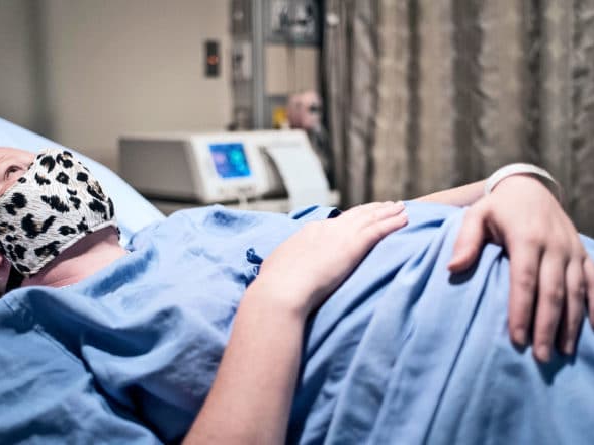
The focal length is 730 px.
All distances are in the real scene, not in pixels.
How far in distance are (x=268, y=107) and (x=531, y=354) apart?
2.00m

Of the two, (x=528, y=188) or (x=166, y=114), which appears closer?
(x=528, y=188)

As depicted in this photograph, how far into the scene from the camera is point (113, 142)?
7.55 feet

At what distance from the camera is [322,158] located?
2712 millimetres

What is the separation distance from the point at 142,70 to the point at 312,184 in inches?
26.7

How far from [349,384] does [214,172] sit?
1.33 metres

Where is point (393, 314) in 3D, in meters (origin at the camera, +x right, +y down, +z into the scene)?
(0.10, 0.10, 0.79)

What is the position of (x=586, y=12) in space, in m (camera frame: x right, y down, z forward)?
(0.82, -0.59, 2.07)

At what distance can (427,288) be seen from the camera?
81 cm

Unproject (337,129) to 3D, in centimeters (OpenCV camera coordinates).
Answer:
(15, -33, 264)

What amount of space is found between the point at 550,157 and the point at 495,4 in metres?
0.51

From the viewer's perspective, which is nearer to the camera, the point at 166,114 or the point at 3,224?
the point at 3,224

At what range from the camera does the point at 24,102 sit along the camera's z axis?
205cm

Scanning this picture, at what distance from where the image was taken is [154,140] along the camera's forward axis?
83.4 inches

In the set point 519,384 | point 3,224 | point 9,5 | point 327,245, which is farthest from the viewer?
point 9,5

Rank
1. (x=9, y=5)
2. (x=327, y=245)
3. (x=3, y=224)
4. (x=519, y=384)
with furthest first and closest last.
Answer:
1. (x=9, y=5)
2. (x=3, y=224)
3. (x=327, y=245)
4. (x=519, y=384)

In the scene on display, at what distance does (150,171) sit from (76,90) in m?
0.33

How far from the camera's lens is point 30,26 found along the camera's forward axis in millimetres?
2041

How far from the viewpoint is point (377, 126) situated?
8.35ft

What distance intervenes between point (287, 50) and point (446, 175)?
746mm

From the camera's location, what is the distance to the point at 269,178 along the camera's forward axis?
7.14 feet

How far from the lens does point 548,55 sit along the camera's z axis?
2135mm

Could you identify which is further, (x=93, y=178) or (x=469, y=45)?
(x=469, y=45)
